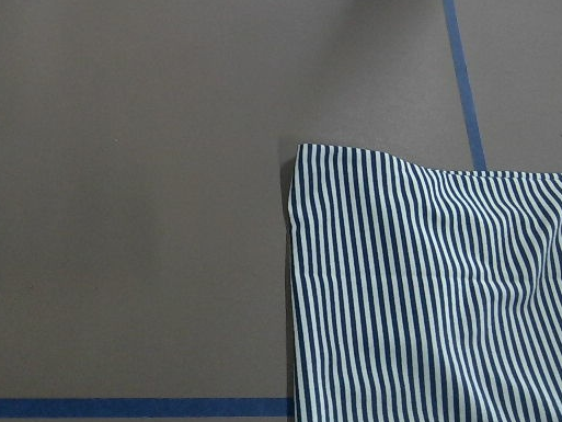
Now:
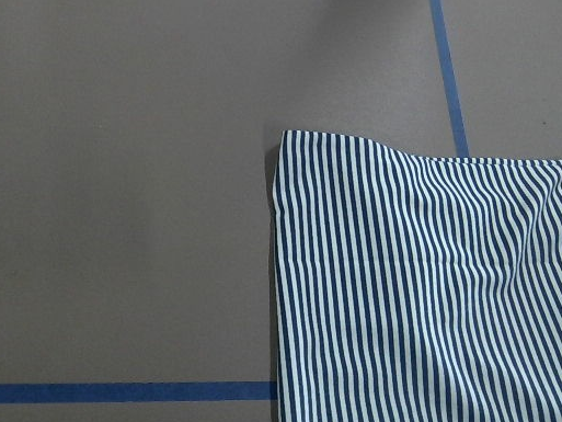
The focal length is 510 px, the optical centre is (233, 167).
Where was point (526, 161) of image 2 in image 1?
[545, 174]
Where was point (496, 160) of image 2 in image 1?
[514, 173]
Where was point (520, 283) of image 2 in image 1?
[541, 299]
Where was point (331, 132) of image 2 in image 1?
[347, 145]
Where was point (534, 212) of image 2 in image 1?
[553, 226]
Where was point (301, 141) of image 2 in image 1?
[317, 155]
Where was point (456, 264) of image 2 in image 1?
[475, 280]
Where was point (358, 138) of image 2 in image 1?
[375, 152]
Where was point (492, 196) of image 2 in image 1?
[511, 210]
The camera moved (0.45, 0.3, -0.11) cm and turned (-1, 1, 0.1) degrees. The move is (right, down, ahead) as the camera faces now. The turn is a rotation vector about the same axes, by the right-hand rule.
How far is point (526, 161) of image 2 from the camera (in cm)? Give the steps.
Same point in image 1: (545, 174)
Lens distortion: small
Without the rotation = (545, 174) rotated by (1, -1, -0.1) degrees = (533, 165)
Shift in x = 533 - 526 = 7 px, too small to triangulate
Depth ≈ 37.8 cm
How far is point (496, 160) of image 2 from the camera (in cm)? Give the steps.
Same point in image 1: (514, 173)
Lens distortion: small
Without the rotation = (514, 173) rotated by (1, -1, -0.1) degrees = (502, 164)
Shift in x = 502 - 496 = 6 px, too small to triangulate
Depth ≈ 37.6 cm
